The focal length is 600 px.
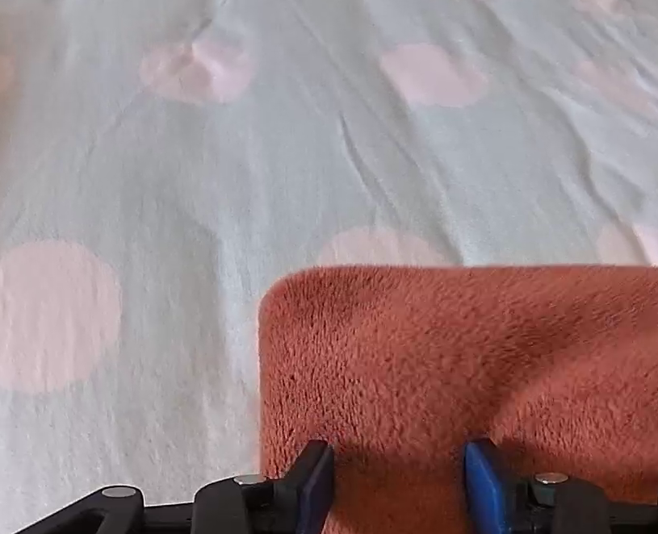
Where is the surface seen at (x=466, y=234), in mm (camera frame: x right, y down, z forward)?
(66, -16, 287)

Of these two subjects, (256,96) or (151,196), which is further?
(256,96)

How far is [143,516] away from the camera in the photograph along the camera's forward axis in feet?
0.29

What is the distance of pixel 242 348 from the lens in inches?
9.05

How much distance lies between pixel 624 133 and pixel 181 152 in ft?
0.94

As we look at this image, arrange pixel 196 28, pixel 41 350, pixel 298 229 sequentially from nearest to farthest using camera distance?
pixel 41 350, pixel 298 229, pixel 196 28

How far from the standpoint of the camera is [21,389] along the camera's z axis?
0.20m

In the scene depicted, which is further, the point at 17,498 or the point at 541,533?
the point at 17,498

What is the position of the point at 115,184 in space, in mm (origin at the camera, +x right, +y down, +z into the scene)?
(-103, -40, 275)

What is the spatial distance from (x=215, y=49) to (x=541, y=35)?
0.26 meters

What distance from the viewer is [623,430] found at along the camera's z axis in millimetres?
135

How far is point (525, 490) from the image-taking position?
0.10m

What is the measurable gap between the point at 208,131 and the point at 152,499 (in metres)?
0.19

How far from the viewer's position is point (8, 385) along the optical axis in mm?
205

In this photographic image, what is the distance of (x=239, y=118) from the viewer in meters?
0.32

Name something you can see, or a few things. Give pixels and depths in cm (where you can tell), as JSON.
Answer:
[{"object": "bed", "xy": [238, 136], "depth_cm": 30.7}, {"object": "rust-red fleece garment", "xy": [601, 370]}]

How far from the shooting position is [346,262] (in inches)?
10.45

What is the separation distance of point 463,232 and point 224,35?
20.8cm
